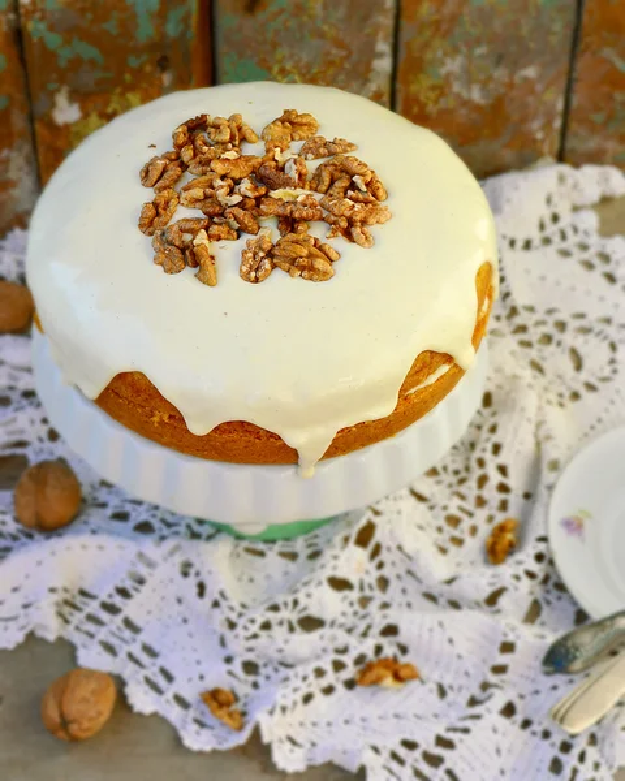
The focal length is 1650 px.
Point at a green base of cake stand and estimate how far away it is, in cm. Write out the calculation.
Location: (276, 530)
Edge pixels: (207, 522), (337, 517)
Apparent size = √((337 − 207)² + (522 − 517)²) = 130 px
Real size ≈ 6.9 cm
Depth = focal length × real size / apparent size = 1650 × 6.9 / 130 = 87.6 cm
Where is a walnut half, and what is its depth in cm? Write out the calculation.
Location: (305, 257)
Edge pixels: (274, 247), (333, 270)
Apparent size = √((333 − 274)² + (270 − 247)²) = 63 px
Real size ≈ 2.9 cm
Depth = focal length × real size / apparent size = 1650 × 2.9 / 63 = 76.0 cm
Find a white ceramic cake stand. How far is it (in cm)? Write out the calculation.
Location: (251, 483)
Edge pixels: (72, 448), (427, 467)
Apparent size = √((427 − 72)² + (467 − 448)²) = 356 px
Real size ≈ 16.9 cm
Depth = focal length × real size / apparent size = 1650 × 16.9 / 356 = 78.3 cm
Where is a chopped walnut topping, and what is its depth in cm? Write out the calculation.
Location: (257, 195)
Edge pixels: (145, 203), (384, 195)
Apparent size = √((384 − 145)² + (203 − 195)²) = 239 px
Real size ≈ 11.1 cm
Depth = focal length × real size / apparent size = 1650 × 11.1 / 239 = 76.6 cm
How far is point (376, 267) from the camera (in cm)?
74.5
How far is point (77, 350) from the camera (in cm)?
75.1
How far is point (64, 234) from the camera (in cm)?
76.8
